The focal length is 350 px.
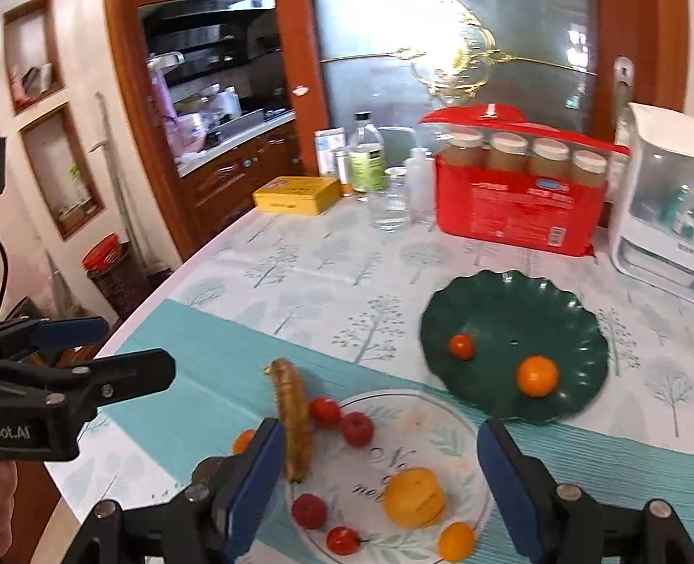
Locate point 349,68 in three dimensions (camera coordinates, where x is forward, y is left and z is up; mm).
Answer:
(696, 7, 509)

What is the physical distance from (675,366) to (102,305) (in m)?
1.95

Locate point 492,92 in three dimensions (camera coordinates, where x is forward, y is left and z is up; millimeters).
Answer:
(584, -283, 405)

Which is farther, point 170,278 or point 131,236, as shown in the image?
point 131,236

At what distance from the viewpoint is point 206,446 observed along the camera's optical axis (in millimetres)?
335

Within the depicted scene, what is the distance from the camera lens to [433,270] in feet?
1.71

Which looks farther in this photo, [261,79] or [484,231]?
[261,79]

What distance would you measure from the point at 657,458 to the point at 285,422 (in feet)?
1.35

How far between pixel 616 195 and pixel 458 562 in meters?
0.62

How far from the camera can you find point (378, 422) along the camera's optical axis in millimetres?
333

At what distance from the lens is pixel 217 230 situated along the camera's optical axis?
1.59m

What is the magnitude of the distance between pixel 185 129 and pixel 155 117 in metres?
0.27

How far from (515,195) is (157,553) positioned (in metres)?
0.57

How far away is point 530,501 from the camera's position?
0.06 metres

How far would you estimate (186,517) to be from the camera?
0.06 metres

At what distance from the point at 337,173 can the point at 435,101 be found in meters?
0.28

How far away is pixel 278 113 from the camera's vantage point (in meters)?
1.96

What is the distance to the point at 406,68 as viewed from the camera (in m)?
0.64

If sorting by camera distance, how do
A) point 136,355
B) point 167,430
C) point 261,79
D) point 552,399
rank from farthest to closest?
point 261,79 → point 167,430 → point 552,399 → point 136,355

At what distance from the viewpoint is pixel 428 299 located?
469mm

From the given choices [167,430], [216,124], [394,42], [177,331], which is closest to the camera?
[167,430]

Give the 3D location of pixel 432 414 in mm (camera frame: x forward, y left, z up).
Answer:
(330, -89, -138)

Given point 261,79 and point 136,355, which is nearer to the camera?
point 136,355
